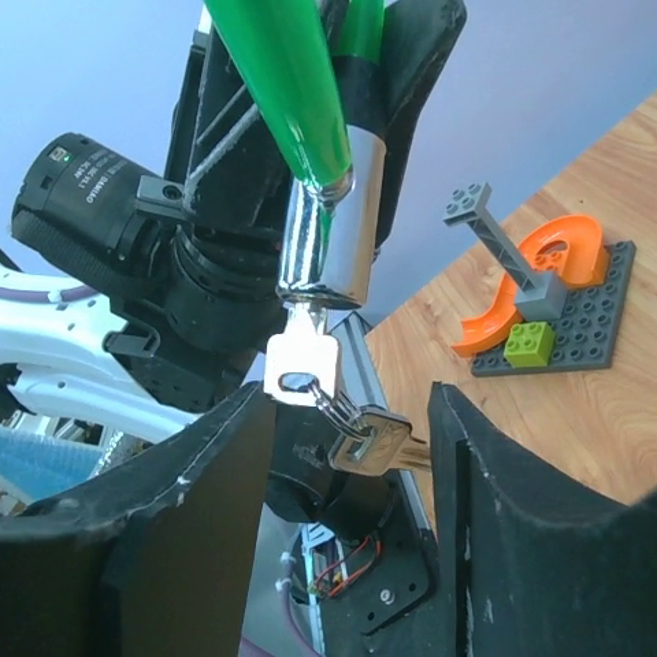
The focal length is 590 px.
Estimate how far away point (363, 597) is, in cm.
45.5
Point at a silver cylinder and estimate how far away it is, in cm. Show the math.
Position in the image: (331, 229)
Opposite edges: (289, 210), (377, 221)
Size in the image = √((377 - 289)² + (221 - 210)²) = 89 px
Physical size ≈ 2.0 cm
Depth = focal length · physical size / size in the image = 590 · 2.0 / 89 = 13.3 cm
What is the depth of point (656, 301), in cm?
45.5
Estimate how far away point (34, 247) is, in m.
0.26
